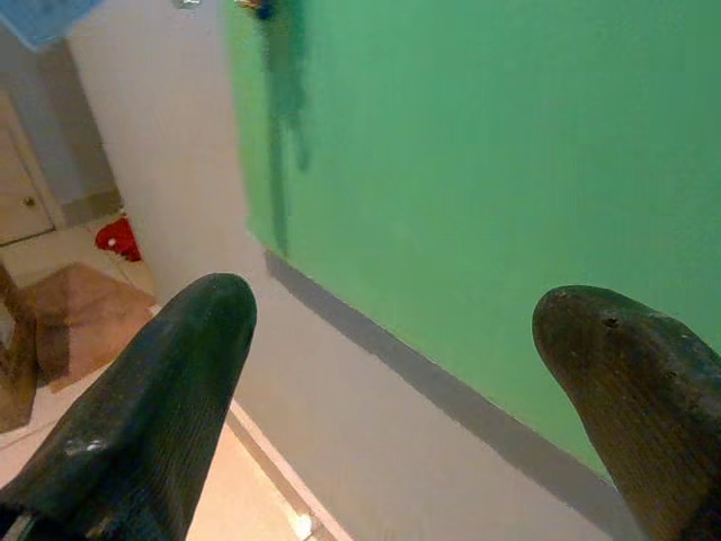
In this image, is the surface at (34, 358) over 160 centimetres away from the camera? No
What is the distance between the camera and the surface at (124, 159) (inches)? 30.1
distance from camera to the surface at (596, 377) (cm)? 8.1
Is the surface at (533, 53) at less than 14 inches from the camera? Yes
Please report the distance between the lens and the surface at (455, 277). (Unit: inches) 9.6
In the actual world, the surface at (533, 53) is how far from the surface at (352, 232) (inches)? 6.4
